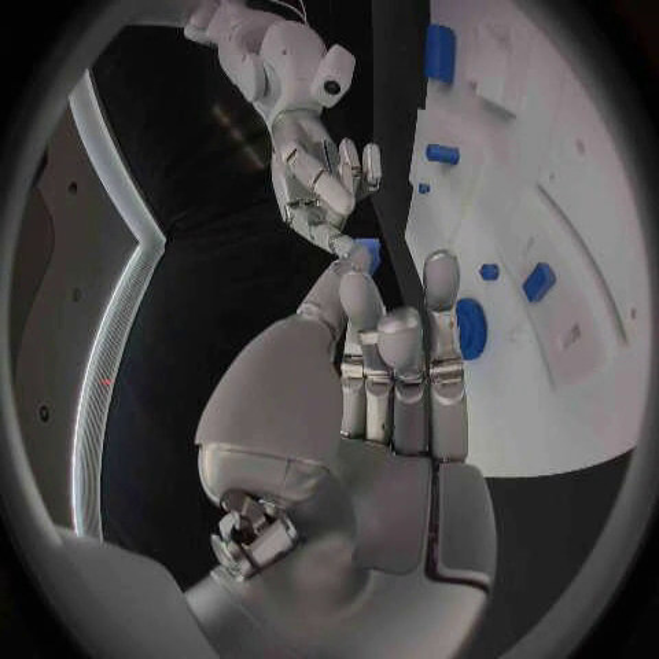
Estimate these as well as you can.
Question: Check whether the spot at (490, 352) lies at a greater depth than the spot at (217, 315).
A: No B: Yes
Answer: A

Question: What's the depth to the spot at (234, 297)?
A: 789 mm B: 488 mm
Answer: A

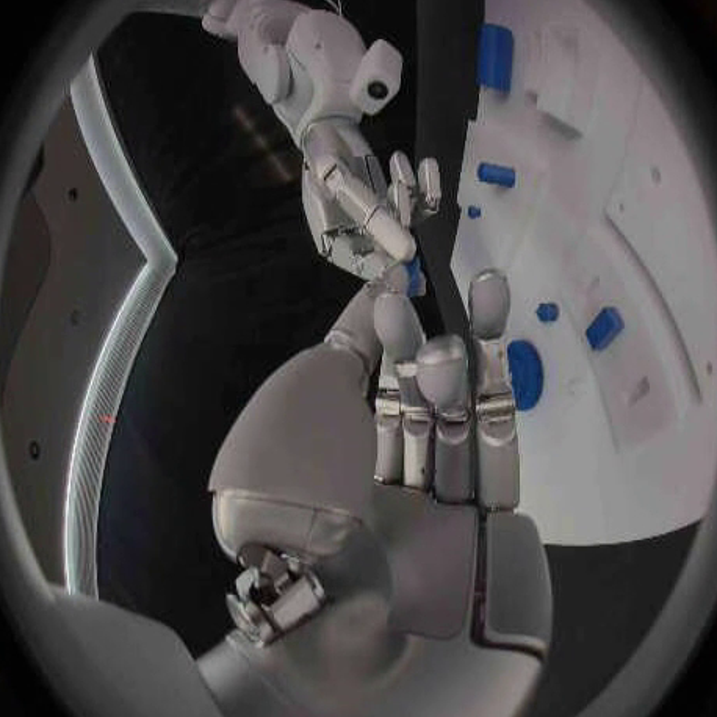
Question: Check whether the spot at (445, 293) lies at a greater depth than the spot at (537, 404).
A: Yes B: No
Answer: A

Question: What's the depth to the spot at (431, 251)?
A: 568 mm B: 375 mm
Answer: A

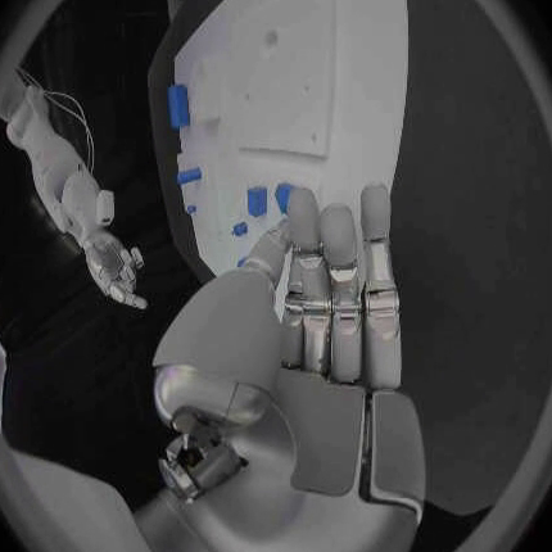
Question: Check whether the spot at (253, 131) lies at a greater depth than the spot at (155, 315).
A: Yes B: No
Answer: B

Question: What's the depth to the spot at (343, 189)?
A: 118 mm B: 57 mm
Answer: A

